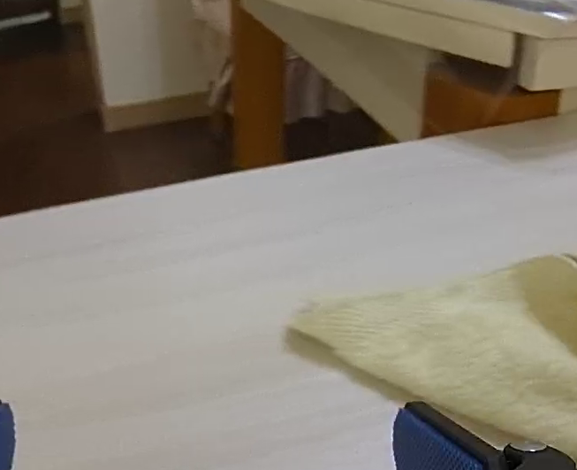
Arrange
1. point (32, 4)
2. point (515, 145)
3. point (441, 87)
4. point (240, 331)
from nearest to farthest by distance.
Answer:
point (240, 331) < point (515, 145) < point (441, 87) < point (32, 4)

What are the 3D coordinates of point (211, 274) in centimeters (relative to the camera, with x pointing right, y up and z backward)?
(-3.7, -1.9, -32.0)

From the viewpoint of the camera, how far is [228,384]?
25.9 centimetres

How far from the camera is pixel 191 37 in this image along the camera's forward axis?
72.35 inches

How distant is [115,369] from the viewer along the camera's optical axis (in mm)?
265

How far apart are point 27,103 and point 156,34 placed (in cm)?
64.1

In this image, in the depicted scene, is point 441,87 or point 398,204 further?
point 441,87

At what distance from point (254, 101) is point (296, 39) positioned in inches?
12.68

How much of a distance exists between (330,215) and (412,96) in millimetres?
220

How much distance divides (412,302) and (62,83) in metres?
2.252

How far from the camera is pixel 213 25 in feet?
4.923

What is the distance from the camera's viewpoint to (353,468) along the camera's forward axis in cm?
22.5

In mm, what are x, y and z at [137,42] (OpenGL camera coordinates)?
(-424, 554, -1811)

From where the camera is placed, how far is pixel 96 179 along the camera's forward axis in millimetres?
1692

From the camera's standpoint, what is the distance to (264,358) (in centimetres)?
27.2

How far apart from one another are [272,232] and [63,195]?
1398 mm

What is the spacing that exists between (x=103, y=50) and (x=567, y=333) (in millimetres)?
1761

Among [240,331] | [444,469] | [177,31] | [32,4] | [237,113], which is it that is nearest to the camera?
[444,469]

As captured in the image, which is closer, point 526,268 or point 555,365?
point 555,365

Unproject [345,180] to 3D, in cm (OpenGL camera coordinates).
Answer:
(3.5, 3.3, -39.8)

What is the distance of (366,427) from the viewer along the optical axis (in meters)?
0.240

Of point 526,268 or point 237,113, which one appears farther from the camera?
point 237,113

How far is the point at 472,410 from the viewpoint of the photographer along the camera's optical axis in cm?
24.5
